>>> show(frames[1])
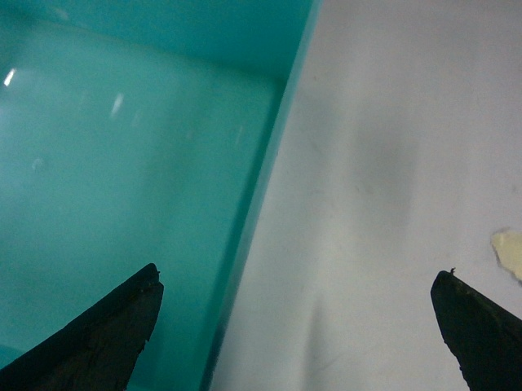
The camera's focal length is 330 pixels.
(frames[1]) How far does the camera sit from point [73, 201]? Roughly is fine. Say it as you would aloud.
Twenty-two centimetres
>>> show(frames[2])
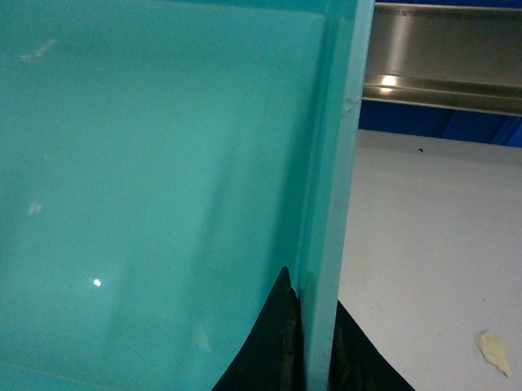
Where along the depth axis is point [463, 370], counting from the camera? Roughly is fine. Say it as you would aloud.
Twenty-nine centimetres
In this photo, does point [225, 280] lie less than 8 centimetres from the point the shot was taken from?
Nope
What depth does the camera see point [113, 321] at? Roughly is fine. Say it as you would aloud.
Seventeen centimetres
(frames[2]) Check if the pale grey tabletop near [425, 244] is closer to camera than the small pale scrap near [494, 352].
Nope
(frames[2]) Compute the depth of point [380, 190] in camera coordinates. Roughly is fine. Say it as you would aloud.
Forty centimetres
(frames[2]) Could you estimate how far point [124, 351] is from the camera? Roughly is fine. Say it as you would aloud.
Sixteen centimetres
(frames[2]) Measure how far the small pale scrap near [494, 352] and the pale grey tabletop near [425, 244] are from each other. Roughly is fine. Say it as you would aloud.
Twelve centimetres
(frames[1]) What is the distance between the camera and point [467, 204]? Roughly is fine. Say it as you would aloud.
Twenty-two centimetres
